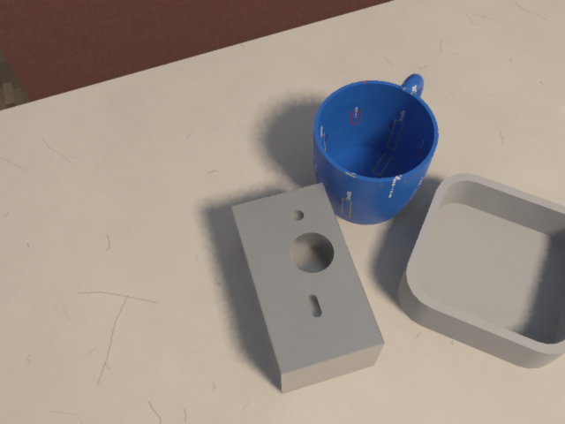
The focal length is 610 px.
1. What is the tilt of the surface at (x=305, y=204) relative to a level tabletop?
0°
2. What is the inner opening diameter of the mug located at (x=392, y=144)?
7 cm
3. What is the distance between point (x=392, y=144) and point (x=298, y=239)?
11 cm
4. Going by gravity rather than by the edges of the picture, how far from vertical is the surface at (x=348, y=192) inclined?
2°
